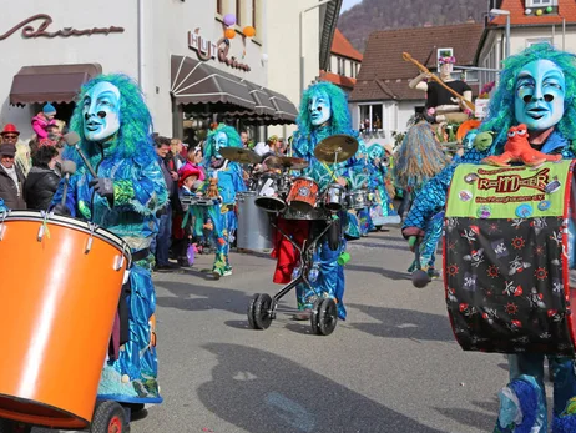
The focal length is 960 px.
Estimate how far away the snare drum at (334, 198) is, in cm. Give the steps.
Opposite edges: (334, 183), (334, 210)
Actual span ≈ 22.3 cm
Span in the image = 210 − 183 = 27 px
Depth = focal length × actual span / span in the image = 960 × 22.3 / 27 = 792.9 cm
